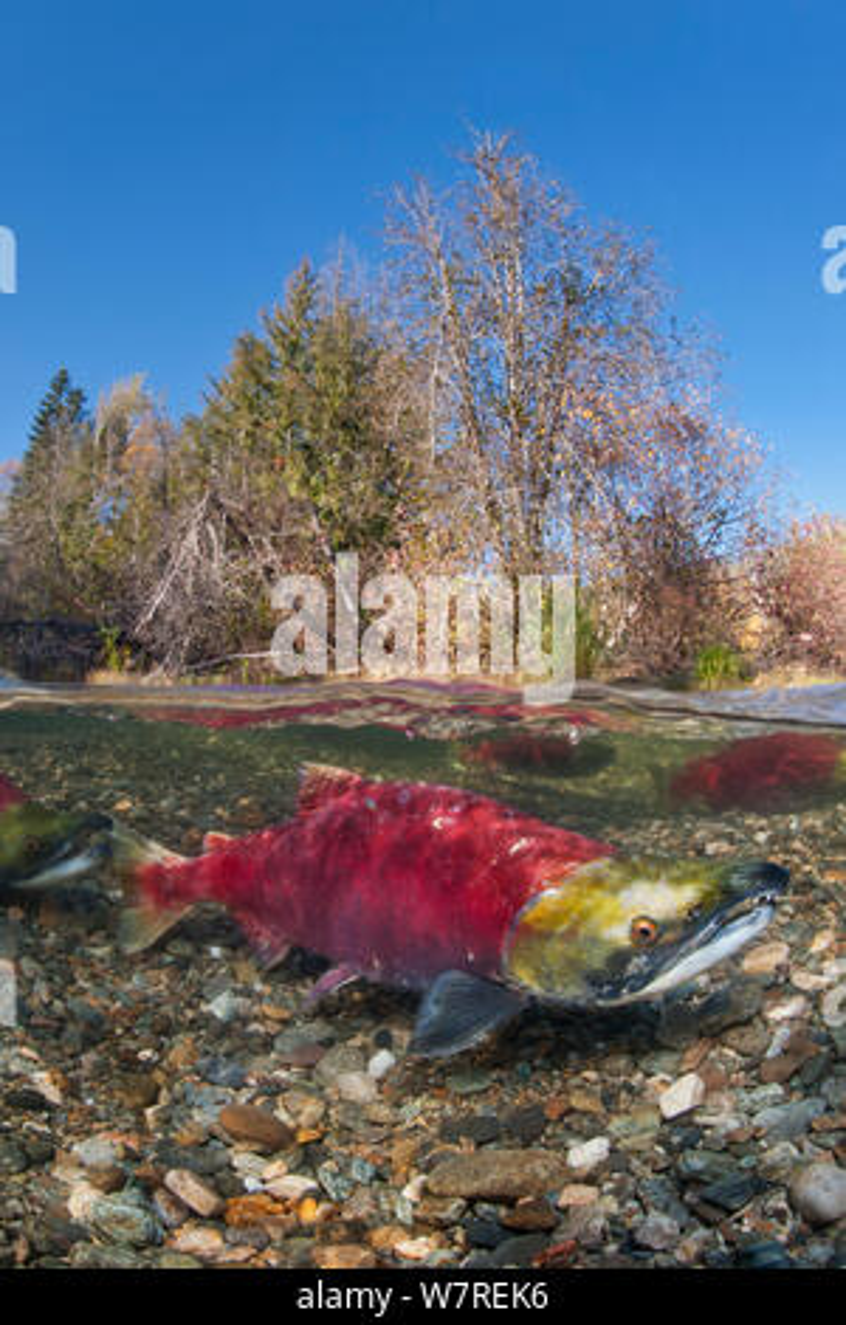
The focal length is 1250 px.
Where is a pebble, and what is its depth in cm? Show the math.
Position in the image: (497, 1174)
Edge pixels: (427, 1179), (565, 1171)
Span in pixels = √((565 - 427)² + (1179 - 1171)²) = 138 px
True span ≈ 8.5 cm
Distance = focal length · true span / span in pixels = 1250 · 8.5 / 138 = 77.0 cm
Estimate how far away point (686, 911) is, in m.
0.752
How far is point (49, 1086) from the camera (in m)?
0.921
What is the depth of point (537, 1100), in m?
0.823
